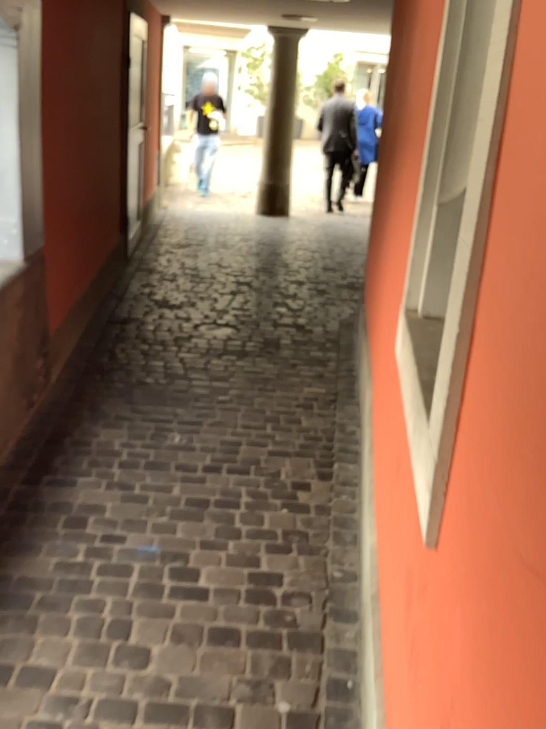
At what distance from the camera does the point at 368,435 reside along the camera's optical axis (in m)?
2.36

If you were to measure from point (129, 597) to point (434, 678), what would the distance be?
54.0 inches

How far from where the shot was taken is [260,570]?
2.47m

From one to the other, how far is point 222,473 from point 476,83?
6.33 feet

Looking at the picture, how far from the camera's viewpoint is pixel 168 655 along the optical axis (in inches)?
80.6

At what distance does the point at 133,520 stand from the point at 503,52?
2.06 m

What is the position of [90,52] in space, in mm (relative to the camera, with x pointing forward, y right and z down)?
(4594, -1007, -1721)

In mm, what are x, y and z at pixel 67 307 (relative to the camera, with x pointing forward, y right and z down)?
(4293, -1066, -294)

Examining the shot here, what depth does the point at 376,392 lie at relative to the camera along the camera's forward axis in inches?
95.2

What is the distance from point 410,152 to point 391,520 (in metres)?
1.46

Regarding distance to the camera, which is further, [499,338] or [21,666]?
[21,666]

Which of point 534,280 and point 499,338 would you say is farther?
point 499,338

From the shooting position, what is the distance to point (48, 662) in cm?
198

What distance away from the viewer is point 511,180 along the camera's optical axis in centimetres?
88

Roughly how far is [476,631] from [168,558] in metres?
1.77

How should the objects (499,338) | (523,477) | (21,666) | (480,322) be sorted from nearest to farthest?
1. (523,477)
2. (499,338)
3. (480,322)
4. (21,666)

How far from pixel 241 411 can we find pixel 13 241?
3.95 feet

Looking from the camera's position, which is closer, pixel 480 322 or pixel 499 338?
pixel 499 338

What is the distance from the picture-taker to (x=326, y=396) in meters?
4.00

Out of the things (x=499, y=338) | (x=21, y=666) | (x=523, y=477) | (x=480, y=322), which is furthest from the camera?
(x=21, y=666)

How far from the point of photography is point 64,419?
11.4 ft

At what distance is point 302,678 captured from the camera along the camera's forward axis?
2.01 metres

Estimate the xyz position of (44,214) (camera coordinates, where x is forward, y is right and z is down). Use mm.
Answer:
(3474, -959, -627)
